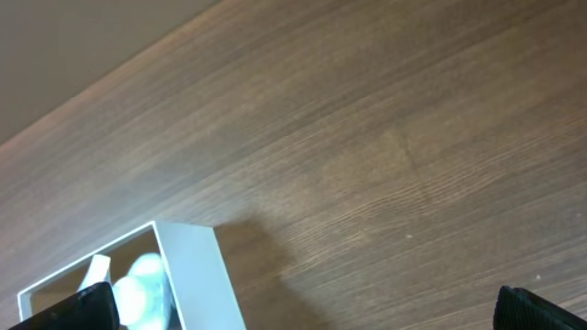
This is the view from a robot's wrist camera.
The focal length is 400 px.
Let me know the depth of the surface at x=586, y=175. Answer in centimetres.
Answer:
Approximately 34.8cm
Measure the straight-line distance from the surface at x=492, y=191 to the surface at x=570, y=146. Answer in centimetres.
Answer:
Approximately 8.3cm
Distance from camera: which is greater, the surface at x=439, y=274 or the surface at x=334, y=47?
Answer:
The surface at x=334, y=47
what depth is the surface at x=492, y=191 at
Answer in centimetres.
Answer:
Approximately 37.5cm
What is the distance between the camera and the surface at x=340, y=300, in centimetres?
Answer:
Approximately 40.6cm
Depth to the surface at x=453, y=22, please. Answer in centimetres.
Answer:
Approximately 42.5cm
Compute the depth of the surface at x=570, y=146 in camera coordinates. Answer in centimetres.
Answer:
Approximately 35.8cm
